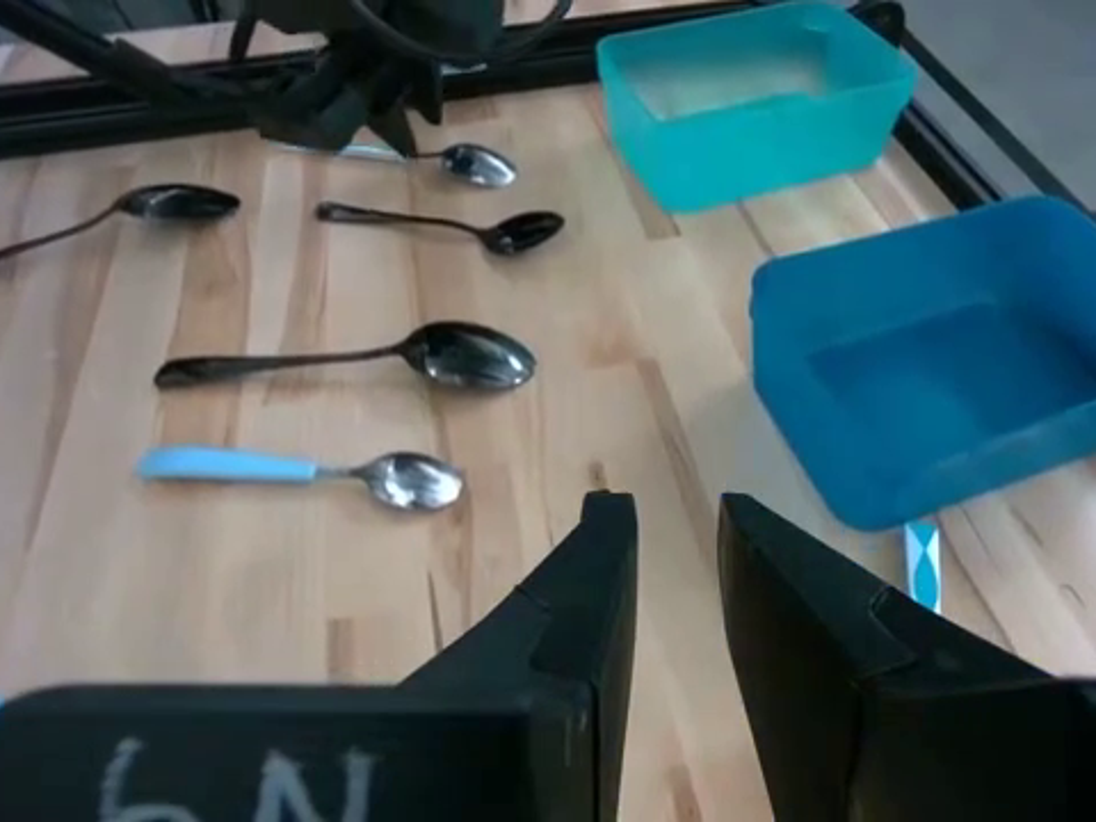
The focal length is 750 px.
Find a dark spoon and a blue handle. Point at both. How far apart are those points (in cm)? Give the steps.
Dark spoon: pixel (176, 204), depth: about 47.4 cm
Blue handle: pixel (176, 460), depth: about 35.7 cm
Gap in the image plane: about 17.1 cm
Depth gap = 47.4 - 35.7 = 11.7 cm
Straight-line distance = sqrt(gap in the image plane^2 + depth gap^2) = sqrt(17.1^2 + 11.7^2) = 20.7 cm
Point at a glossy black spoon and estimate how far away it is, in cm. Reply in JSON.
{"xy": [460, 355], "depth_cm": 39.1}
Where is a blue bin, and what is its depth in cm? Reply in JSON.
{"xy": [978, 343], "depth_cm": 40.5}
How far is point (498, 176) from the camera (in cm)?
50.8
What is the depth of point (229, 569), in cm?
32.7
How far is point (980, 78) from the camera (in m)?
2.230
